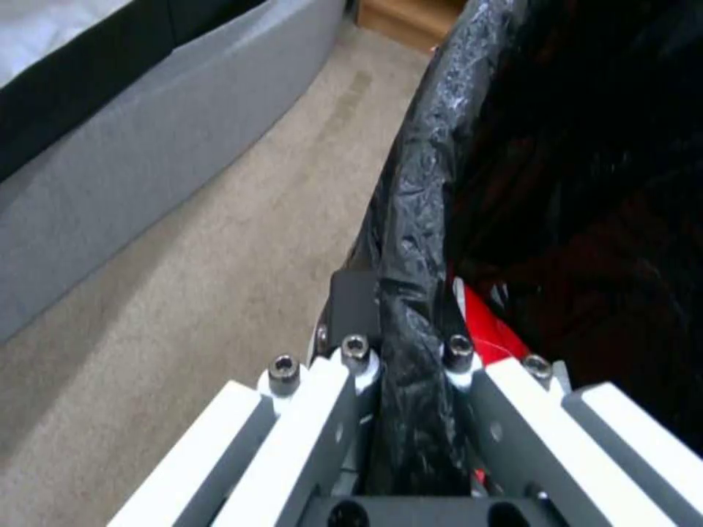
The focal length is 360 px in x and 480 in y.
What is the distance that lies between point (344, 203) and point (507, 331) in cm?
47.7

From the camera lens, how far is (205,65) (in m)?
0.563

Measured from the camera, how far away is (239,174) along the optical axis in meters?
0.696

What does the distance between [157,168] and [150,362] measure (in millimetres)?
225

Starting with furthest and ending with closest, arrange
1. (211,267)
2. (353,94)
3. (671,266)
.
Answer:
(353,94) > (211,267) > (671,266)

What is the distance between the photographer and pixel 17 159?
367 millimetres

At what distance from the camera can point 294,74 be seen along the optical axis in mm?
786

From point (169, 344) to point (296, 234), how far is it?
0.814 feet

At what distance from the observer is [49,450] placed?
0.417 meters

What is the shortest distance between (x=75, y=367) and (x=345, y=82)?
0.729 m

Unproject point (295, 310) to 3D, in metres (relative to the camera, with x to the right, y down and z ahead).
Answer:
(-0.089, 0.059, 0.573)

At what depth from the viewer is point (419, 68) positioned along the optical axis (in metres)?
1.033

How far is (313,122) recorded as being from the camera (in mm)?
820

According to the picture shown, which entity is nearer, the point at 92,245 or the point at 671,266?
the point at 671,266

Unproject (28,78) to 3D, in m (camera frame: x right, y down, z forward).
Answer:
(-0.301, -0.128, 0.331)

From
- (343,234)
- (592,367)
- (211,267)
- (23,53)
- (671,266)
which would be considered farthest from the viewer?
(343,234)

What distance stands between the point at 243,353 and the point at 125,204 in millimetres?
245

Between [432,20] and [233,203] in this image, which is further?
[432,20]

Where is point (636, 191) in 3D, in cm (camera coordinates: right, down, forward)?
(16.1, -3.0, 20.0)

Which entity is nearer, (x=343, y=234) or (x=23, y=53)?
(x=23, y=53)

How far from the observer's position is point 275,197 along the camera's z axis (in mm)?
683

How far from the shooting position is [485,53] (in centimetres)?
12.2

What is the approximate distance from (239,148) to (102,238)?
27.4cm
